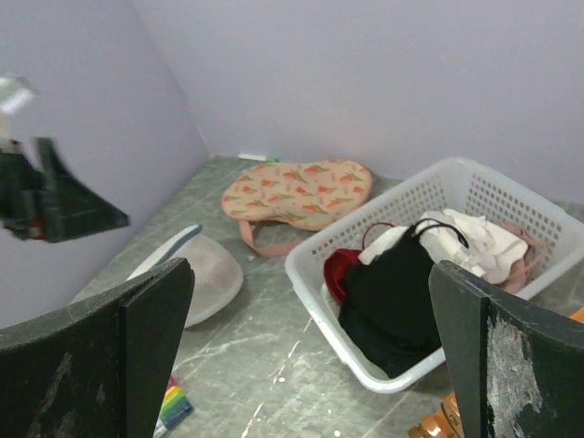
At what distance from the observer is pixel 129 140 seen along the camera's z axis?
3.046 feet

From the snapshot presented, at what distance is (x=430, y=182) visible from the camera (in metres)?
0.644

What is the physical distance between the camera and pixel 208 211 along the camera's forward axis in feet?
3.051

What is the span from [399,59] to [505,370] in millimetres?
643

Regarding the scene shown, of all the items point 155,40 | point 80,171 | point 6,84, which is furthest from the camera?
point 155,40

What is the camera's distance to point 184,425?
22.98 inches

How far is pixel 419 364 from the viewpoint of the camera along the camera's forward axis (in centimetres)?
43.0

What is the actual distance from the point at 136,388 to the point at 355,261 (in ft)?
1.663

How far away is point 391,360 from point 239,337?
276 millimetres

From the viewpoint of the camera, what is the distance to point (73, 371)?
0.271 ft

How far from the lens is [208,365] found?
64.0 cm

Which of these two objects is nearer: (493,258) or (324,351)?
(493,258)

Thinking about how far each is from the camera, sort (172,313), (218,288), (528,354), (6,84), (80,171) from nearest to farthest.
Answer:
(528,354)
(172,313)
(6,84)
(218,288)
(80,171)

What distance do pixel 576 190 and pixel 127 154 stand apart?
88.8cm

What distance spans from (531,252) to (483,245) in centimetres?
6.4

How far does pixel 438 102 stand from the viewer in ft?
2.151

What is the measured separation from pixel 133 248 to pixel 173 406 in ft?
1.371

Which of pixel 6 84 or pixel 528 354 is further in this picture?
pixel 6 84

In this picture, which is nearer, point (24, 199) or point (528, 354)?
point (528, 354)

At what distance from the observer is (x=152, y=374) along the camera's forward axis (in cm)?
11.8

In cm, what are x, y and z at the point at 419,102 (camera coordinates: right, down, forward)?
(21.8, -19.9, 67.5)

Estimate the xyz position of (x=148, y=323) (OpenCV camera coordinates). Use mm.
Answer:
(-39, 29, 115)

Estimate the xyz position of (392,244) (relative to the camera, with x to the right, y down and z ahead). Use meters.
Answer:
(0.144, 0.036, 0.567)
